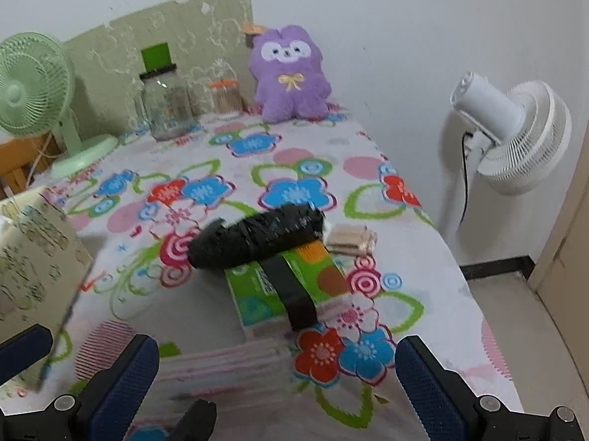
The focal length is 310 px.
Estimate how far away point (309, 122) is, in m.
0.502
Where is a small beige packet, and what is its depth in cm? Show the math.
Location: (351, 239)
Edge pixels: (323, 236), (375, 242)
Apparent size = sqrt((375 - 323)^2 + (242 - 236)^2) = 52 px
Real size: about 4.3 cm
Depth = focal length * real size / apparent size = 310 * 4.3 / 52 = 25.6 cm
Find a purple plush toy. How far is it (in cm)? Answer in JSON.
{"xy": [290, 72], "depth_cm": 47.4}
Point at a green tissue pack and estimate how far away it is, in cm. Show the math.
Location: (284, 291)
Edge pixels: (237, 308), (341, 274)
Apparent size = sqrt((341 - 237)^2 + (308 - 274)^2) = 109 px
Real size: about 7.3 cm
Depth = focal length * real size / apparent size = 310 * 7.3 / 109 = 20.8 cm
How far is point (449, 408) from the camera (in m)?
0.068
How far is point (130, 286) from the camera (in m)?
0.251
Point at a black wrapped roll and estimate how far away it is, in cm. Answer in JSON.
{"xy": [259, 236], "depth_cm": 22.9}
